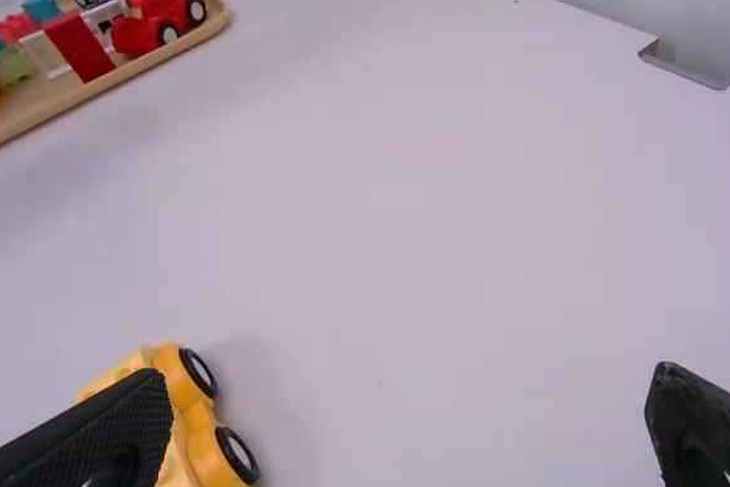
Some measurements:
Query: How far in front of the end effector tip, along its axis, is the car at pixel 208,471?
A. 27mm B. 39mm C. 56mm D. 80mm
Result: C
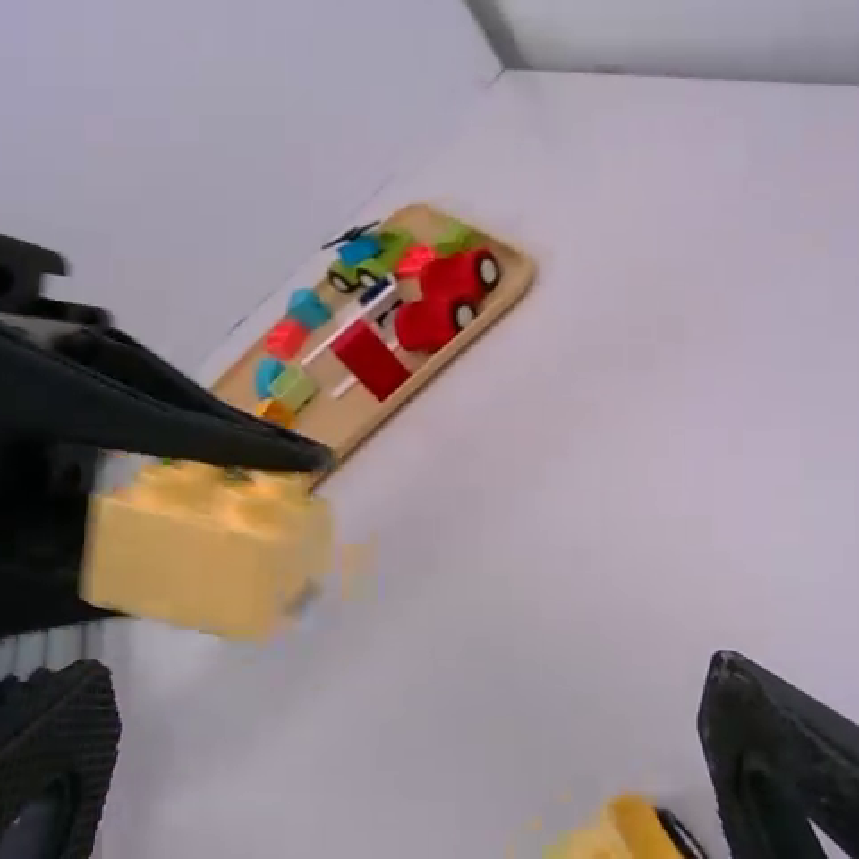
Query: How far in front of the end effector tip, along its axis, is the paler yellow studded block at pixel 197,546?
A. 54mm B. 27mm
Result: B
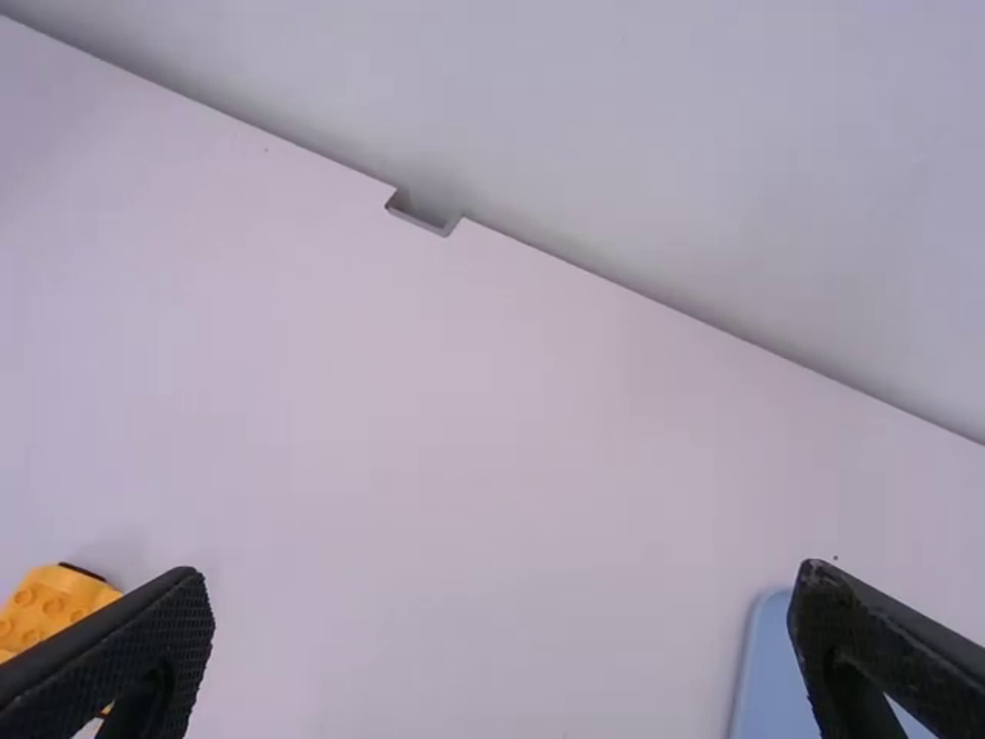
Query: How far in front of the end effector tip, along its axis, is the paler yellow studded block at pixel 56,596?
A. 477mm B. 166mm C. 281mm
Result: B
